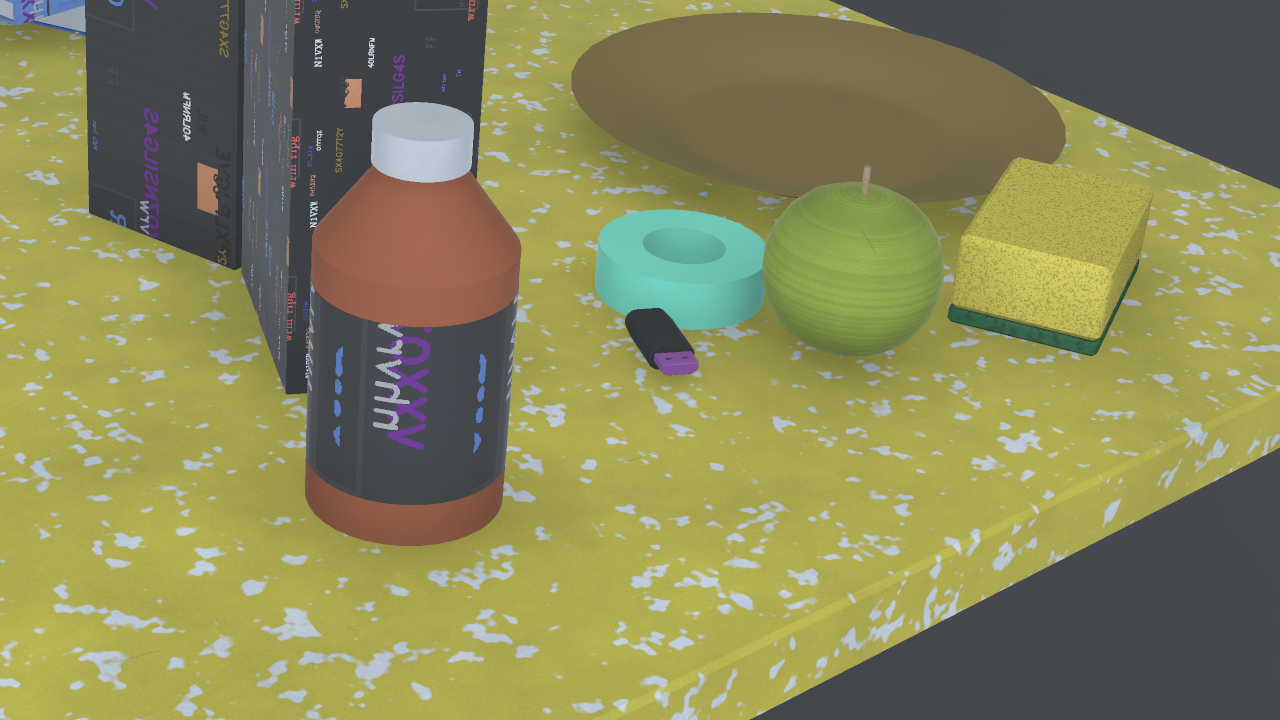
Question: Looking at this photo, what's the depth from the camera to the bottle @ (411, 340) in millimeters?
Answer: Approx. 701 mm.

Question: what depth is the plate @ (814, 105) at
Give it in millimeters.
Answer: Approx. 1083 mm.

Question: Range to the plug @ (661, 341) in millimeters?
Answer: Approx. 851 mm.

